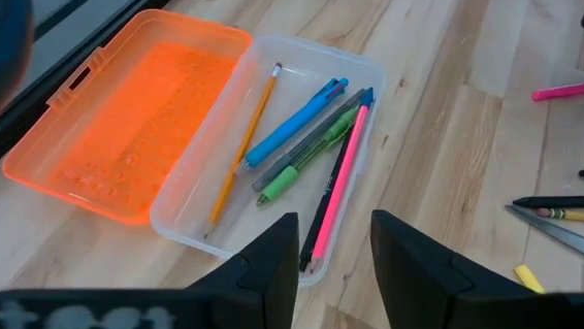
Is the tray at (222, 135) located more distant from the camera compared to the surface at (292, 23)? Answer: Nope.
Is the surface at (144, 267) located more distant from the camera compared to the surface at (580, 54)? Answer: Nope.
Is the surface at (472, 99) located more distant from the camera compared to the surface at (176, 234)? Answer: Yep.
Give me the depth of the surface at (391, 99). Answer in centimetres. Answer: 33.6 cm.
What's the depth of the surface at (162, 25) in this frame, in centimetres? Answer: 36.8 cm.
